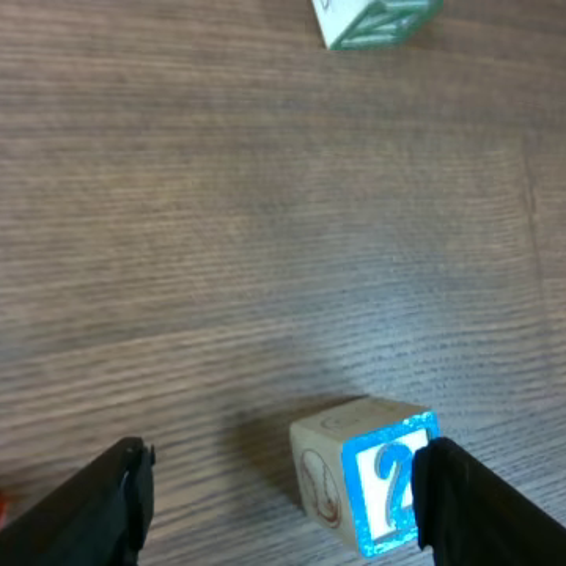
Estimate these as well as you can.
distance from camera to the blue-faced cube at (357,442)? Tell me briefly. Estimated at 12.3 centimeters.
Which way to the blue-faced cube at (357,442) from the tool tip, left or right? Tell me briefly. Confirmed: right.
